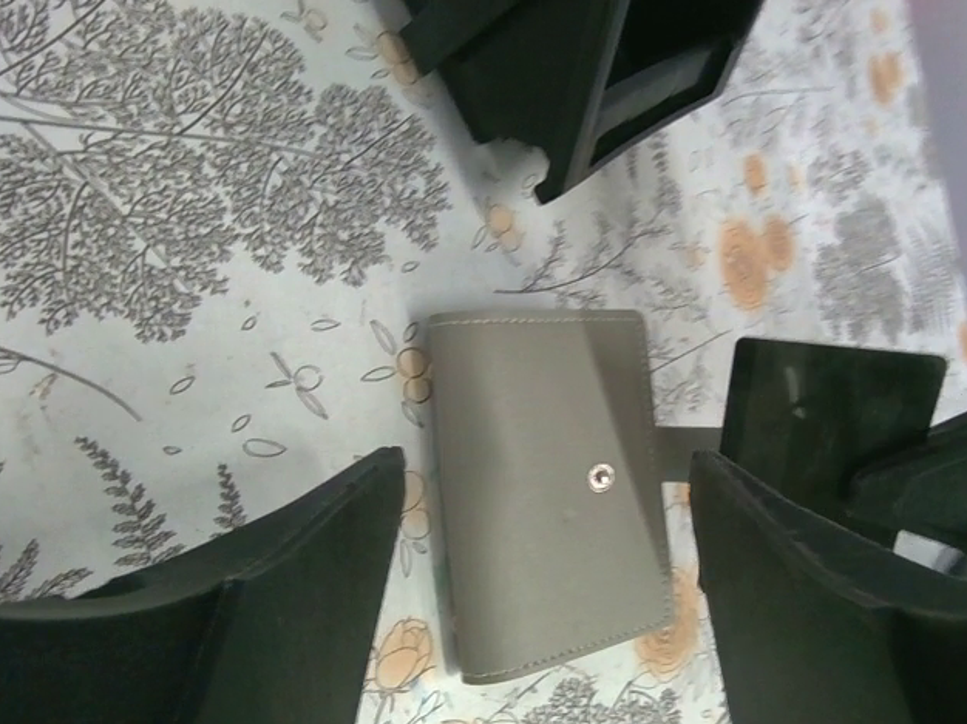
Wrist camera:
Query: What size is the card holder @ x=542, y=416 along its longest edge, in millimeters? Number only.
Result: 102
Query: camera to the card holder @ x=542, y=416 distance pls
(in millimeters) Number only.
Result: 197
